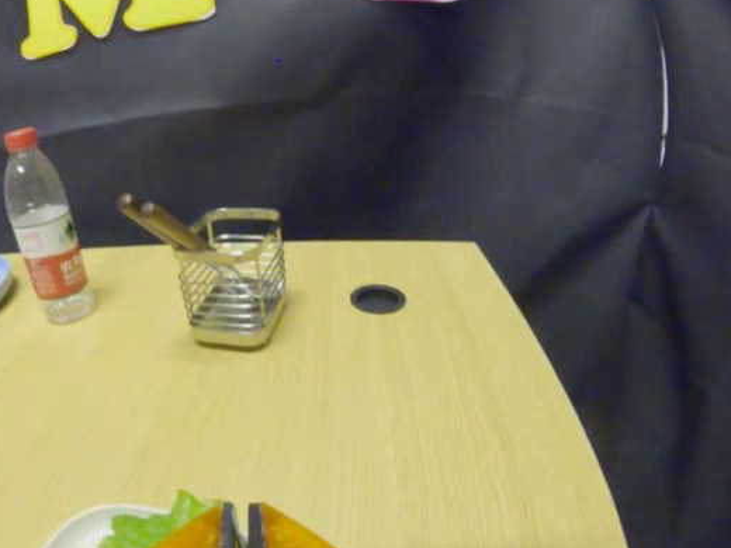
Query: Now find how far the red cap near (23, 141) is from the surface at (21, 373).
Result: ~0.261m
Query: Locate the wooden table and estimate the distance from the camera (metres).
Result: (408, 432), 0.309m
